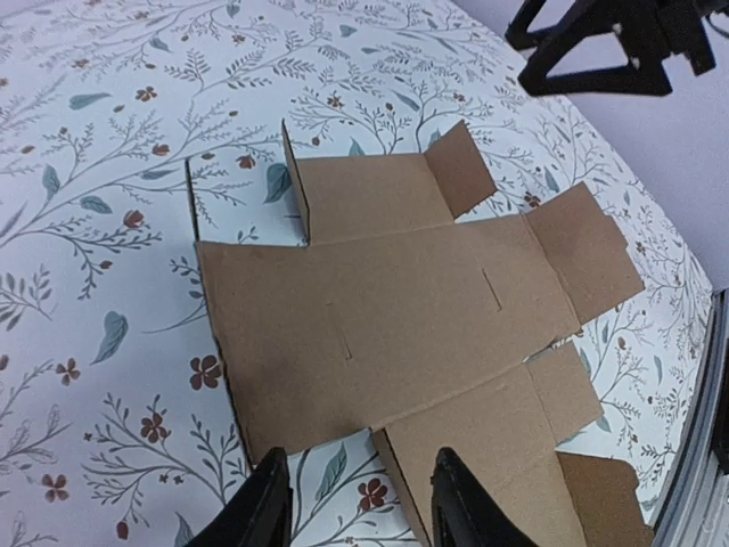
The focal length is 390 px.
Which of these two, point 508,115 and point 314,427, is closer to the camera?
point 314,427

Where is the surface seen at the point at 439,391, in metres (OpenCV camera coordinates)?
(0.041, 0.066, 0.196)

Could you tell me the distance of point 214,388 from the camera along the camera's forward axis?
0.532ft

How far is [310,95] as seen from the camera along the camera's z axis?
0.277 m

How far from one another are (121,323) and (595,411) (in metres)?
0.275

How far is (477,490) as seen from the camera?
7.1cm

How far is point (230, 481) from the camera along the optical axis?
0.145 metres

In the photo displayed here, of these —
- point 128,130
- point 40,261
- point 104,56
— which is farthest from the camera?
point 104,56

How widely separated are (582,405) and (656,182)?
419 mm

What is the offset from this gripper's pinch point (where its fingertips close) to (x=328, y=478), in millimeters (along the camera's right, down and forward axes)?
(-15, 43, 66)

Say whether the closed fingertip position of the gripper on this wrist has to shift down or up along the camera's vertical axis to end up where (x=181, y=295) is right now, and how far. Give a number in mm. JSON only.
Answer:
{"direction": "up", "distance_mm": 39}

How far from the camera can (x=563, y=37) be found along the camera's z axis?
14.5cm

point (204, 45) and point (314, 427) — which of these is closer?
point (314, 427)

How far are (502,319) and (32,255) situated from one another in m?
0.277

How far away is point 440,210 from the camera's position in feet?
0.843

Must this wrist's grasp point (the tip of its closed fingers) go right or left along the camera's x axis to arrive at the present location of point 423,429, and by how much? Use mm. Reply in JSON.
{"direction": "right", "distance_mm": 31}

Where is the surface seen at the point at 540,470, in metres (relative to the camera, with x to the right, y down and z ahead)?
(0.105, 0.118, 0.190)

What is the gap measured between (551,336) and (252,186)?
21.5 centimetres

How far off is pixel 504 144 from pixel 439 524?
325 millimetres

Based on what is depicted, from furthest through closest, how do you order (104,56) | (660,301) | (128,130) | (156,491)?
(660,301) > (104,56) > (128,130) > (156,491)

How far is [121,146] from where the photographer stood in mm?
204

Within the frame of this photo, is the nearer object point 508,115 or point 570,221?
point 570,221

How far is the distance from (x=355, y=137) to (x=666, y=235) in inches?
16.17

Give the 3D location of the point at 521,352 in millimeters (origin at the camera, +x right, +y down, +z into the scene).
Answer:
(99, 53, 224)

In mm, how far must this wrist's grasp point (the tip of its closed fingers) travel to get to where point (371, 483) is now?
86

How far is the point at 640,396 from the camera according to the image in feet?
0.805

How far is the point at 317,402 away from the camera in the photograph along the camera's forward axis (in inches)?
6.84
